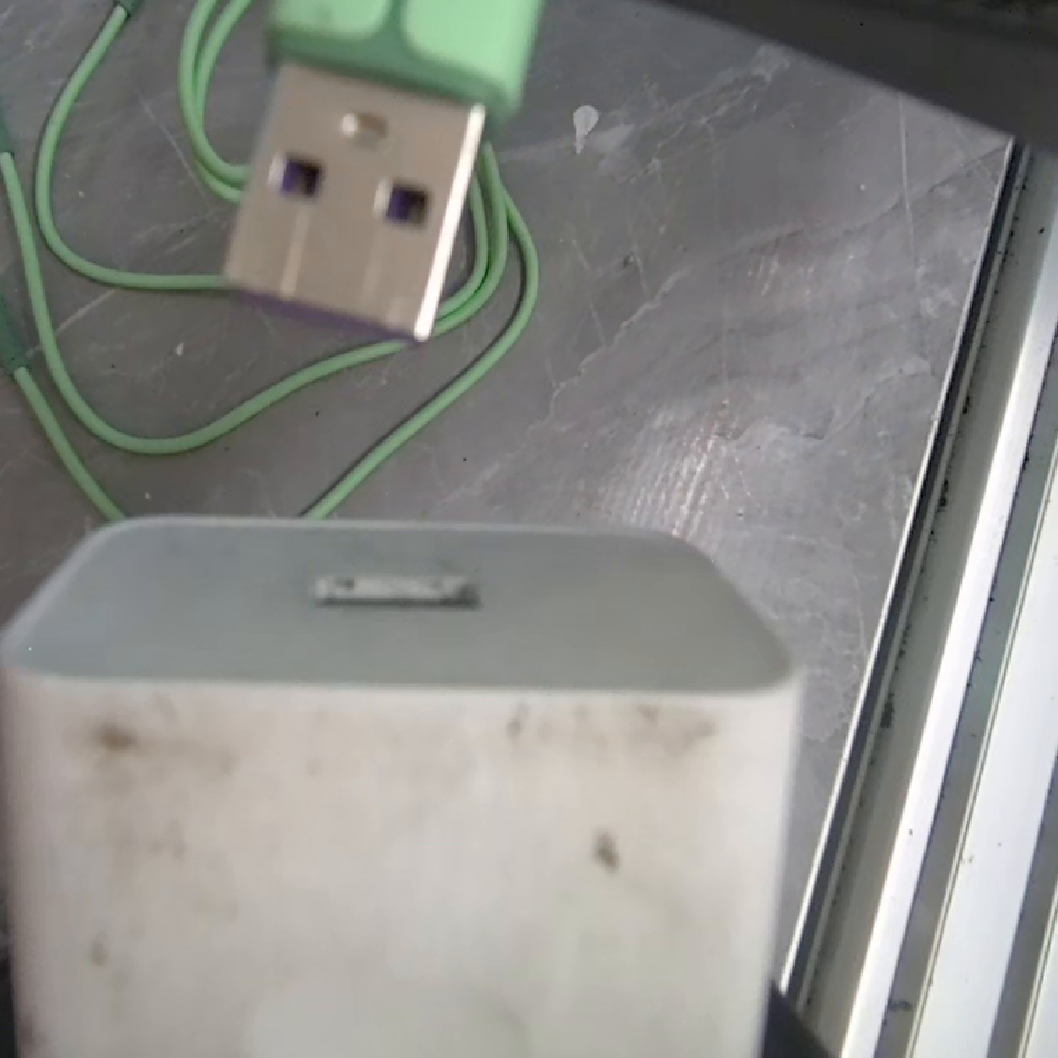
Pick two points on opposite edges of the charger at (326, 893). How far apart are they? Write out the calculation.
True size ≈ 5.0 cm
Opposite edges: (9, 893), (777, 893)
Apparent size = 777 - 9 = 768 px
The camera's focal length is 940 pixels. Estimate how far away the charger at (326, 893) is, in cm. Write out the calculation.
Distance from the camera = focal length · true size / apparent size = 940 · 5.0 / 768 = 6.1 cm
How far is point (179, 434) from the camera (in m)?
0.241
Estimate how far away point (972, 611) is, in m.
0.260
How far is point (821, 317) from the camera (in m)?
0.265
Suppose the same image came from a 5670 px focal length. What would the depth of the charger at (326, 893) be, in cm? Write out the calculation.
Distance from the camera = focal length · true size / apparent size = 5670 · 5.0 / 768 = 36.9 cm
